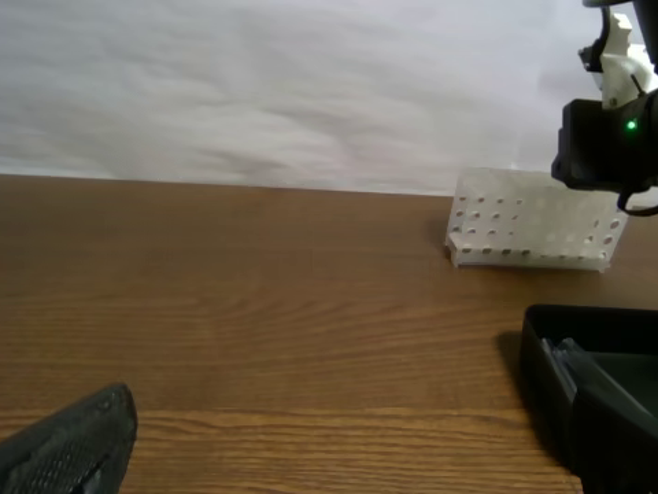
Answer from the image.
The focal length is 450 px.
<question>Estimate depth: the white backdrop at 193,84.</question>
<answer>roughly 56.8cm</answer>
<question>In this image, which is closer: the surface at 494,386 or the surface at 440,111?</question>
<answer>the surface at 494,386</answer>
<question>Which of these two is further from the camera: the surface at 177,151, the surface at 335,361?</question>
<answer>the surface at 177,151</answer>
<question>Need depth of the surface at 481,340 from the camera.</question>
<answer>roughly 37.8cm</answer>
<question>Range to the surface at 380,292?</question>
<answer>roughly 43.2cm</answer>
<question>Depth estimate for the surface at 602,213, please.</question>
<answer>roughly 45.3cm</answer>
